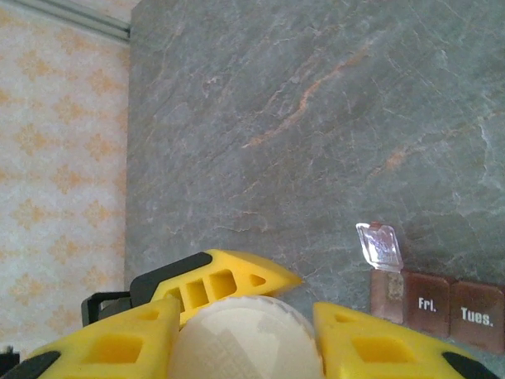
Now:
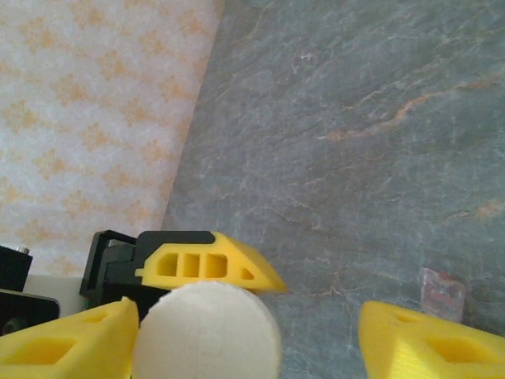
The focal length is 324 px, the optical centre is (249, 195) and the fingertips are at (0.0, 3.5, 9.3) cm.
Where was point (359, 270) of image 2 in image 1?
[313, 252]
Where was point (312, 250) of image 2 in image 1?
[267, 250]
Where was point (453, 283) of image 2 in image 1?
[382, 228]
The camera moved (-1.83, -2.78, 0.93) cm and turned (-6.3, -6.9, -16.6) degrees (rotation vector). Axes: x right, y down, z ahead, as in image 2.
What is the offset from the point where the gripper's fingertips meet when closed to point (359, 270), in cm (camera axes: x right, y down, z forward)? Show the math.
Same point in image 1: (313, 252)
Lens distortion: small
Corrected for the turn = (313, 252) rotated by (6.3, 6.9, 16.6) degrees = (338, 239)
Disparity in y = 239 - 270 = -31 px
Pixels from centre = 239 - 195 = 44 px
Depth = (focal length * move down - pixels from centre * move ahead) / disparity = (324 * (-2.78) - 44 * 0.93) / (-31) = (-900.72 - 40.92) / (-31) = -941.64 / (-31) = 30.4 cm
Right of the camera = (x - centre x) * depth / focal length = (359 - 249) * 30.4 / 324 = 10.3 cm
Down from the camera = (y - centre y) * depth / focal length = (270 - 195) * 30.4 / 324 = 7.0 cm
From the fingertips = (right, down, depth) - fingertips = (10.3, 7.0, 30.4) - (0.0, 3.5, 9.3) = (10.3, 3.5, 21.1) cm
If I closed now, would that point be between the fingertips? no
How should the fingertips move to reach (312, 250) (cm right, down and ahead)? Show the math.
Same point in image 1: (267, 250)
Lens distortion: small
Corrected for the turn = (267, 250) rotated by (6.3, 6.9, 16.6) degrees = (294, 223)
Disparity in y = 223 - 250 = -27 px
Pixels from centre = 223 - 195 = 28 px
Depth = (focal length * move down - pixels from centre * move ahead) / disparity = (324 * (-2.78) - 28 * 0.93) / (-27) = (-900.72 - 26.04) / (-27) = -926.76 / (-27) = 34.3 cm
Right of the camera = (x - centre x) * depth / focal length = (312 - 249) * 34.3 / 324 = 6.7 cm
Down from the camera = (y - centre y) * depth / focal length = (250 - 195) * 34.3 / 324 = 5.8 cm
From the fingertips = (right, down, depth) - fingertips = (6.7, 5.8, 34.3) - (0.0, 3.5, 9.3) = (6.7, 2.3, 25.0) cm
If I closed now, would that point be between the fingertips? no
